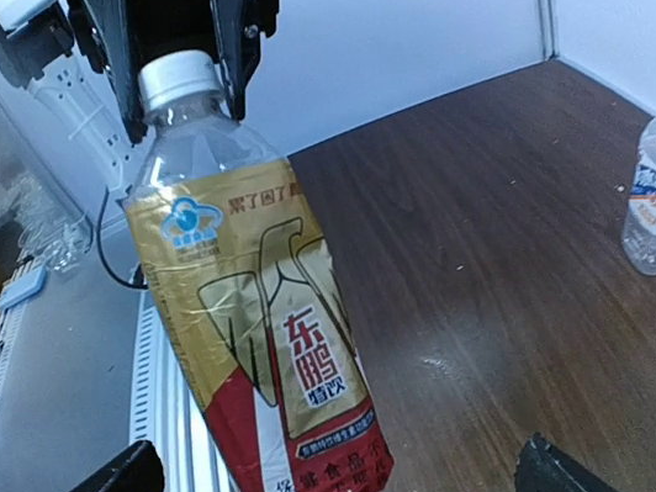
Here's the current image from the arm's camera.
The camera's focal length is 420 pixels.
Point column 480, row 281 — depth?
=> About 414 millimetres.
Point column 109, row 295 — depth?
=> About 613 millimetres.
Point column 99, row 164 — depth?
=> About 464 millimetres.
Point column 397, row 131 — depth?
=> About 659 millimetres.
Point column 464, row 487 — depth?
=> About 284 millimetres.
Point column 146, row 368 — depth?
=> About 481 millimetres.
